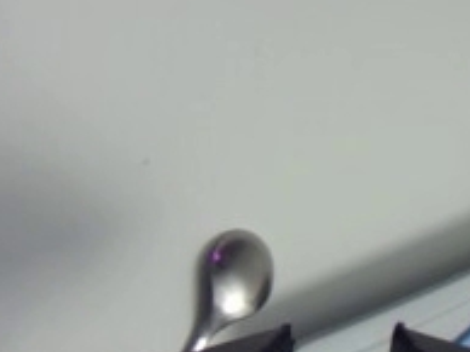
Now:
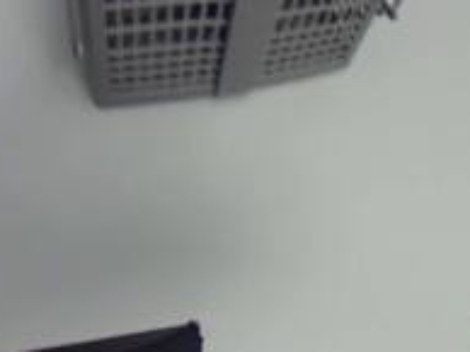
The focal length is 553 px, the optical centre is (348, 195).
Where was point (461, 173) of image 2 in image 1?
[449, 19]
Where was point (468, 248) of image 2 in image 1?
[450, 71]
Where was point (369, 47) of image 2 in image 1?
out of view
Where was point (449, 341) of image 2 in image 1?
[433, 129]
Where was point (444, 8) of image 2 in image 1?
out of view
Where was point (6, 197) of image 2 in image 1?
out of view
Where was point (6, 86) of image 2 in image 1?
out of view
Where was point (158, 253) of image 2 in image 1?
out of view
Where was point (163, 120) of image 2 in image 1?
out of view
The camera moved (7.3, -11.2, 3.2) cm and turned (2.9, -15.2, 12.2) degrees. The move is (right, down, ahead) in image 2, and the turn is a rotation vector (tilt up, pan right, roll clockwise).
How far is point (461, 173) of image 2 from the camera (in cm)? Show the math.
Same point in image 1: (449, 19)
Lens distortion: too large to triangulate
Estimated depth ≈ 30.7 cm
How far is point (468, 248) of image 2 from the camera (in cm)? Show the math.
Same point in image 1: (450, 71)
Lens distortion: small
With the camera's turn undone = (450, 71) rotated by (-2.9, 15.2, -12.2) degrees = (581, 55)
Shift in y = 55 - 248 = -193 px
Pixels from centre = 55 - 195 = -140 px
Depth = (focal length · move down - pixels from centre · move ahead) / shift = (553 · (-11.2) - (-140) · 3.2) / (-193) = (-6193.6 - (-448)) / (-193) = -5745.6 / (-193) = 29.8 cm
